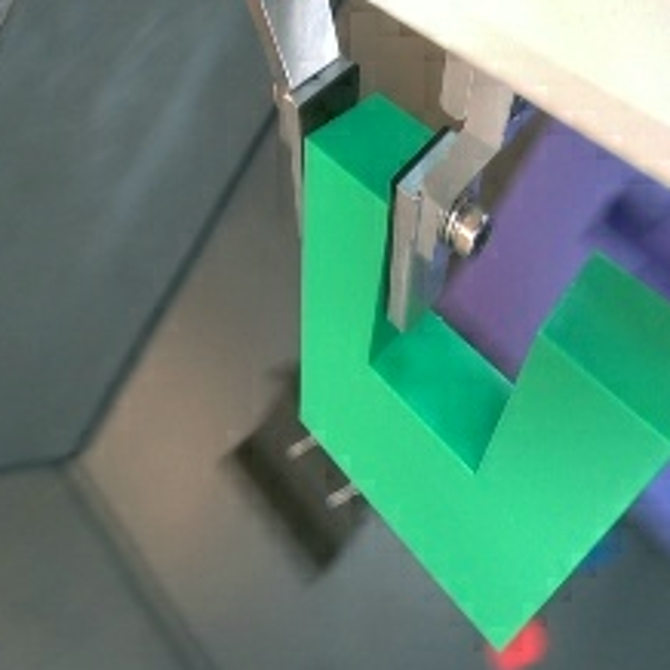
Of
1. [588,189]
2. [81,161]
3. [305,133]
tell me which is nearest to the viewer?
[305,133]

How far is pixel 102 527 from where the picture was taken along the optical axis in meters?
0.50

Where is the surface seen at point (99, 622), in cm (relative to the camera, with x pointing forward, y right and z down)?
(45.4, -22.6, 20.8)

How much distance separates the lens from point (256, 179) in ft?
1.61

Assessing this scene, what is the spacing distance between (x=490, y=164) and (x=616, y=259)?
128 mm

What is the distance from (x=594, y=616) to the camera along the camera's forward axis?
1.231 ft

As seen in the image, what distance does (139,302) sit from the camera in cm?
49.4

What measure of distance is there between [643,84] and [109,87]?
1.536 feet

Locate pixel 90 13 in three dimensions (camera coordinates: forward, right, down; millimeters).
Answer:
(417, -209, -207)

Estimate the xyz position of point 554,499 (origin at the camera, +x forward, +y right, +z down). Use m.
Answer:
(0.113, 0.053, 0.030)

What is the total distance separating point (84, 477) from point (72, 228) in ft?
0.67

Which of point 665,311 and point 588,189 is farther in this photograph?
point 588,189

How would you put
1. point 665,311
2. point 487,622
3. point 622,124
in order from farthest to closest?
point 487,622, point 665,311, point 622,124

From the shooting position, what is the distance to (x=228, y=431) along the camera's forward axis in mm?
479

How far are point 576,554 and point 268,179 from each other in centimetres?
42.3

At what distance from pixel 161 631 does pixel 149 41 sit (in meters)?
0.42

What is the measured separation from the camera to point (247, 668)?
455mm

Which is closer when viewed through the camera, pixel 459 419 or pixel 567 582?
pixel 459 419

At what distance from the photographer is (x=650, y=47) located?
0.199 feet

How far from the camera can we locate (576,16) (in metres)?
0.07

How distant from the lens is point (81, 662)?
1.425ft

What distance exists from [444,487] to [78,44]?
17.18 inches

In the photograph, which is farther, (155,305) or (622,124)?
(155,305)
